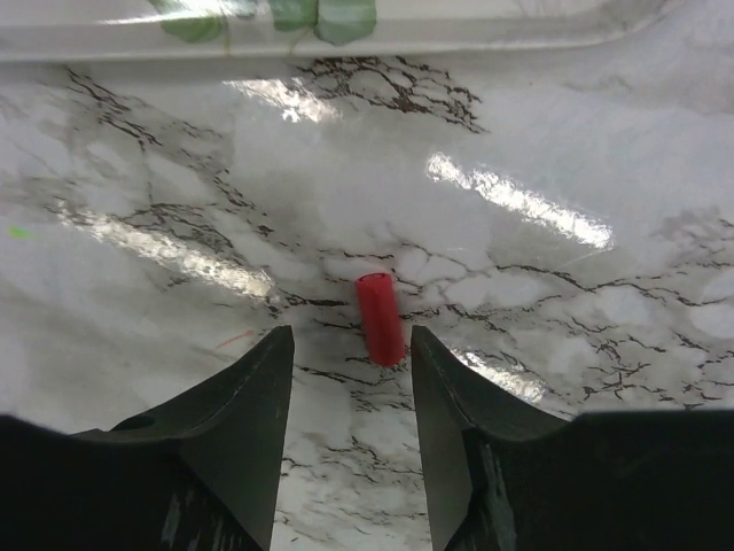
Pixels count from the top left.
How far should the jaws open to grab the small red pen cap at pixel (379, 304) (cm)?
1.3 cm.

Looking at this photo, what's the depth of the small red pen cap at pixel (379, 304) (cm)?
15.4 cm.

Actual length of the small red pen cap at pixel (379, 304), please. In cm, please.
3.4 cm.

